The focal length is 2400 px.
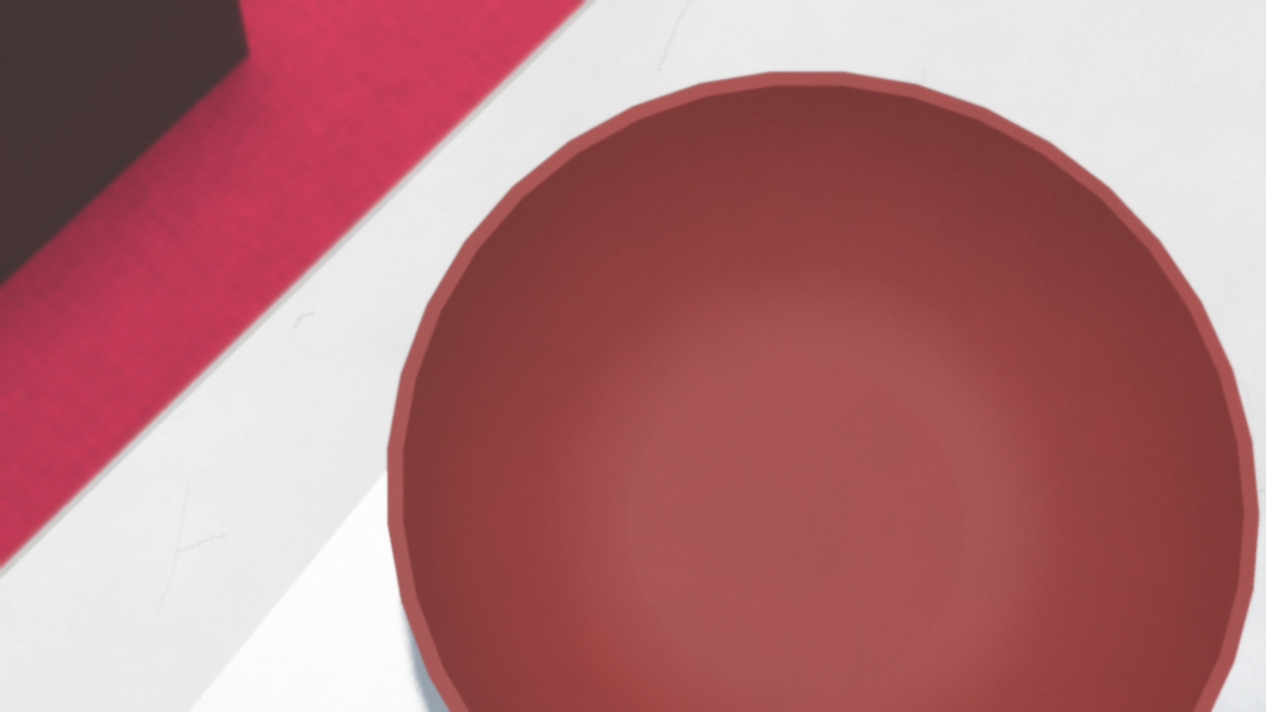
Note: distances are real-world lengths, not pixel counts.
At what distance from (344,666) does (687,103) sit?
12.9cm

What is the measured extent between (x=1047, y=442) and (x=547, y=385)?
102 millimetres

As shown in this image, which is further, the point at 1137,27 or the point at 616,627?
the point at 1137,27

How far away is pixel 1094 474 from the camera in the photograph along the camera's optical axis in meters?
0.479

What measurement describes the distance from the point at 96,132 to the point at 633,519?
789 millimetres

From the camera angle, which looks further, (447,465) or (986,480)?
(986,480)

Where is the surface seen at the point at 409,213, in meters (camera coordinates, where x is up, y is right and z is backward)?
(0.030, -0.046, -0.498)

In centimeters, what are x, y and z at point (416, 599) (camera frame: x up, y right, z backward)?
(-4.4, -3.9, -43.3)

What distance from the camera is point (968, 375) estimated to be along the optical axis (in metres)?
0.492

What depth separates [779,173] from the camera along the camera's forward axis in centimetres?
48.1

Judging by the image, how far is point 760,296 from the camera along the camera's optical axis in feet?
1.615

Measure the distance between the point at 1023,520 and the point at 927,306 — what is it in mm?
48

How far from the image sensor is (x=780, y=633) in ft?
1.567

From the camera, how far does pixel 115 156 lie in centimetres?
125.4

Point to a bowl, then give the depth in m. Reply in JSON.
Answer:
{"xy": [819, 425], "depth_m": 0.489}

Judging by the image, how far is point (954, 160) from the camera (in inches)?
18.71

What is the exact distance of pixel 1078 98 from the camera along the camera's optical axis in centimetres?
51.7
